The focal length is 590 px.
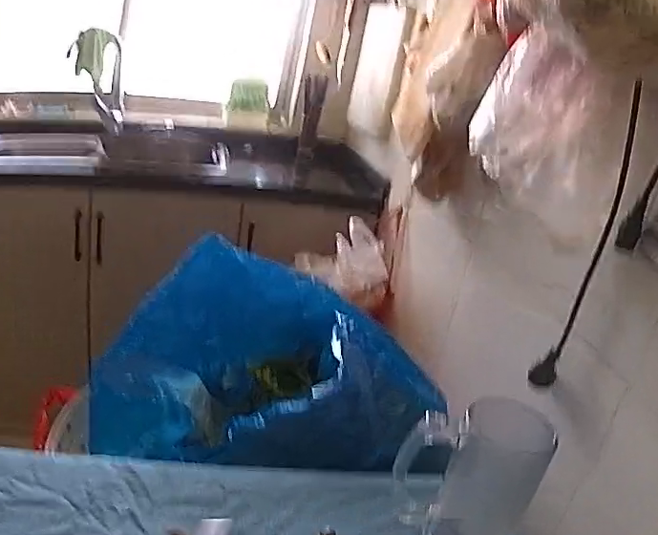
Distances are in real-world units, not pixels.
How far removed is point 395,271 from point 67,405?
75.9 centimetres

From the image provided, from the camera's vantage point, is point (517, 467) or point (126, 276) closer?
point (517, 467)

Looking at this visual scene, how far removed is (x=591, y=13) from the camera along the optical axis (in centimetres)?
44.6

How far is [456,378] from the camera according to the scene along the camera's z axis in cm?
95.9

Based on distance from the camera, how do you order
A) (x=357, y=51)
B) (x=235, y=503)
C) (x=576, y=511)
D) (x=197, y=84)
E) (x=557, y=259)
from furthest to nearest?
1. (x=197, y=84)
2. (x=357, y=51)
3. (x=557, y=259)
4. (x=576, y=511)
5. (x=235, y=503)

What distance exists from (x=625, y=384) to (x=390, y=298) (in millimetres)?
784

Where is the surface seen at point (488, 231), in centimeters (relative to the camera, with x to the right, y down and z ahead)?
(25.2, -6.2, 91.6)

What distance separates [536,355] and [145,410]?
513 millimetres

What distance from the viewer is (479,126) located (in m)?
0.645

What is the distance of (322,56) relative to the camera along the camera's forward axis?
1.748 meters

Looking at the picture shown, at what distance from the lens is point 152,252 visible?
139.9cm

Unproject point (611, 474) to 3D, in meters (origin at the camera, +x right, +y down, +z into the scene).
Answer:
(0.307, 0.211, 0.551)

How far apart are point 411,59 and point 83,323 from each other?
1024 mm

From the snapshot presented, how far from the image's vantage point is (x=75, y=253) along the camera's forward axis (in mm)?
1358

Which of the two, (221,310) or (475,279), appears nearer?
(221,310)

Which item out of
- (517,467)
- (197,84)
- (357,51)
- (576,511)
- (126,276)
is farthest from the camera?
(197,84)

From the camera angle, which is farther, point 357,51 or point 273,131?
point 273,131

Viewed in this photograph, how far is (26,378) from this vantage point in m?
1.447

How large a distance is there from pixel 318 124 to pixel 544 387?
1.337 m

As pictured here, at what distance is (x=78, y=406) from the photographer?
2.707ft

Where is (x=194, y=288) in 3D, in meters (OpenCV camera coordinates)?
(-0.173, 0.024, 0.746)

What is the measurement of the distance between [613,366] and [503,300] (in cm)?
26.8

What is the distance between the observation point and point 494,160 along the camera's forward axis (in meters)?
0.644
